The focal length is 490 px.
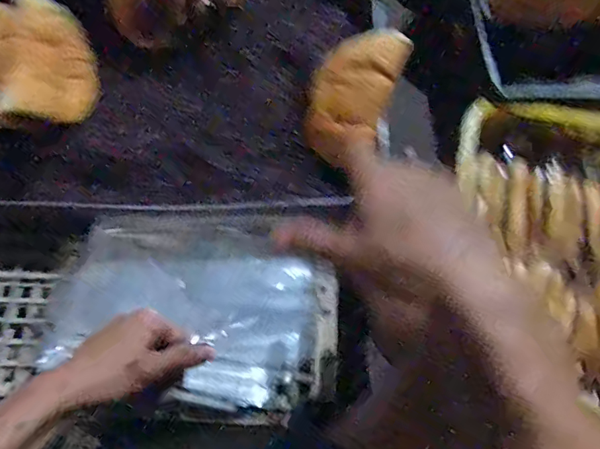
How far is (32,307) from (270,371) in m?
0.264

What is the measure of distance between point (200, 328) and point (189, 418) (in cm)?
8.8

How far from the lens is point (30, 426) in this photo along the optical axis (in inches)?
12.82

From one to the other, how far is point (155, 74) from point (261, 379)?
0.347m

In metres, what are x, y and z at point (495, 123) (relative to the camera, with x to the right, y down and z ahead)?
(0.274, -0.143, 0.711)

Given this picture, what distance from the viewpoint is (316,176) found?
1.736 feet

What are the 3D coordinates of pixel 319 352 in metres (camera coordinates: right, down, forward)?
(0.019, 0.133, 0.507)

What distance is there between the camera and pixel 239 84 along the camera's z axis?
0.551 m

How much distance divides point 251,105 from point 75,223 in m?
0.236

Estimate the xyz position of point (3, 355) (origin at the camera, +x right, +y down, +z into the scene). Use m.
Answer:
(-0.308, 0.136, 0.491)

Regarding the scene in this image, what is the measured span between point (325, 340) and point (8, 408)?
292 mm

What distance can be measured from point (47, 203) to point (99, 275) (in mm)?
98

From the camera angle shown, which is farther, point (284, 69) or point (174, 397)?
point (284, 69)

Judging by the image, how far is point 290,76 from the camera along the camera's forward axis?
56.5 cm

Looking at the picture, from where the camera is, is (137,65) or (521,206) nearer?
(137,65)

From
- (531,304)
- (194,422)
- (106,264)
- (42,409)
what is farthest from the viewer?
(531,304)

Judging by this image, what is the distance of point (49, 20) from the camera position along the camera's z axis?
1.597 ft

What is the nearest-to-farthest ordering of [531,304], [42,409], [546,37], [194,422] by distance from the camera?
[42,409] < [194,422] < [531,304] < [546,37]

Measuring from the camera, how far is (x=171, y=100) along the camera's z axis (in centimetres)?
53.9

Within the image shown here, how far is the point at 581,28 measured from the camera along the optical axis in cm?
72.9

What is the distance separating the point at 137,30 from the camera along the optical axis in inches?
20.47

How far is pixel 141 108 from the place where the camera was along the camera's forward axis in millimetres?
530

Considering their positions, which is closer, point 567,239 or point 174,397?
point 174,397
